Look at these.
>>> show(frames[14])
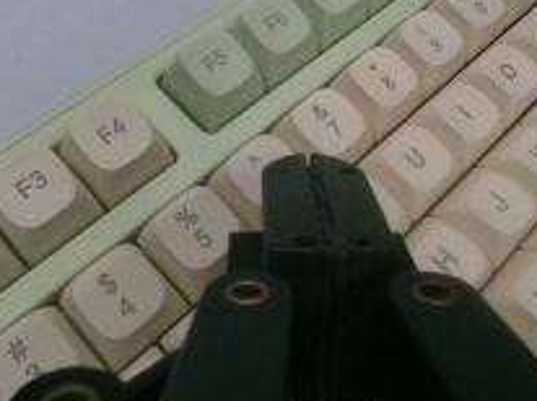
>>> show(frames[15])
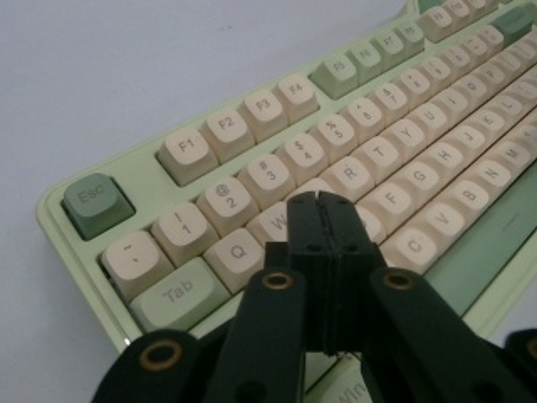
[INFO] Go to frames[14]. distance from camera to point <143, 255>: 4.2 inches
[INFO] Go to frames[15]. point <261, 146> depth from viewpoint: 6.1 inches
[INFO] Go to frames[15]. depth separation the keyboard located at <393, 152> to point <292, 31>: 3.9 inches
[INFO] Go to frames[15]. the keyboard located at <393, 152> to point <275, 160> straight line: 2.1 inches
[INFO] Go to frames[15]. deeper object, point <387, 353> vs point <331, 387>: point <331, 387>
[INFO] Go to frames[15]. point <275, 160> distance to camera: 5.7 inches
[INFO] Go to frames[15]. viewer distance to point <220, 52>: 9.4 inches
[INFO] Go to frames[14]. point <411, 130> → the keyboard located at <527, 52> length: 1.7 inches
